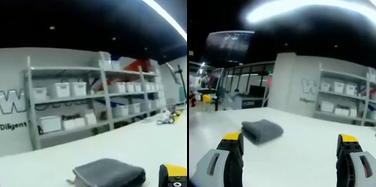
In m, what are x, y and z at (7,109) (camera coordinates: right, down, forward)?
(-1.527, 0.254, 2.122)

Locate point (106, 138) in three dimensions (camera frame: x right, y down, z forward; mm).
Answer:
(105, 346, 1022)

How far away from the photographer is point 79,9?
7.670ft

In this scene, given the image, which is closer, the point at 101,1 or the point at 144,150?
the point at 144,150

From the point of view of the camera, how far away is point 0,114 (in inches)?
79.51

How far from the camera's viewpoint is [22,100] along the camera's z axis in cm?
231.8

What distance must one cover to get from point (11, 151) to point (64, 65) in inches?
83.19

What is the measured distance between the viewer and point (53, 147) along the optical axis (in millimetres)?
947

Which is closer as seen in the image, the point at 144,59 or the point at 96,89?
the point at 96,89

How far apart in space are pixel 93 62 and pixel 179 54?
12.560 ft

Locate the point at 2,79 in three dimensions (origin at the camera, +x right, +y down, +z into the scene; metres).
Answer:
(-1.675, -0.306, 2.167)

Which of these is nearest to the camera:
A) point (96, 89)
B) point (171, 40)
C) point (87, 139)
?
point (87, 139)

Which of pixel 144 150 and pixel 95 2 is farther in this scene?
pixel 95 2

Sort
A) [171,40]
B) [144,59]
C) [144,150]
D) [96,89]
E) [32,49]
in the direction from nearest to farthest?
[144,150], [32,49], [96,89], [171,40], [144,59]

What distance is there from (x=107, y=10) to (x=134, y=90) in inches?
79.57

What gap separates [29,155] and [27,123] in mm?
1701

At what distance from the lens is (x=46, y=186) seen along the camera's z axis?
36.5 centimetres

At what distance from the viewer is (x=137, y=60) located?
4663mm

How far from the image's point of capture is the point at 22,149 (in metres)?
2.106

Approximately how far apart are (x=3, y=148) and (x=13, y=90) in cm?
110.1

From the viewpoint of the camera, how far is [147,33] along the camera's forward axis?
3382mm

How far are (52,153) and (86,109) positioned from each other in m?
2.253

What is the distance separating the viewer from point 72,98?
2240 mm
